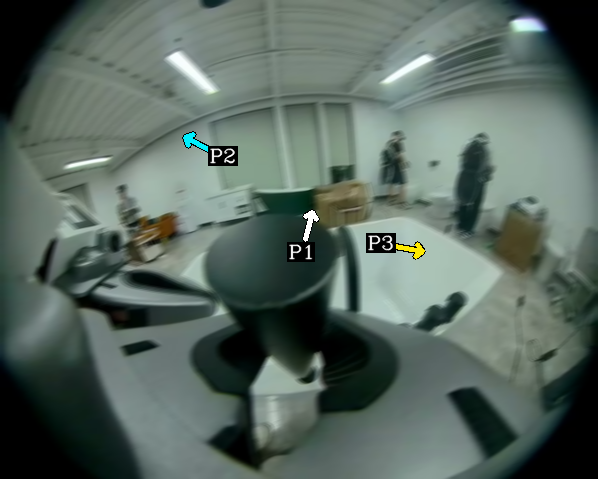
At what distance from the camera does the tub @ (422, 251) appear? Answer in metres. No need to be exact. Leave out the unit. 0.7
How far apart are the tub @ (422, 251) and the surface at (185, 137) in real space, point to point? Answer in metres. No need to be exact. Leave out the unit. 4.9
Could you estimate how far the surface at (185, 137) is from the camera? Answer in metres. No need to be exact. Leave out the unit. 2.5
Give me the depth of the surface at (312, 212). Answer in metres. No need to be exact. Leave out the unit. 3.2
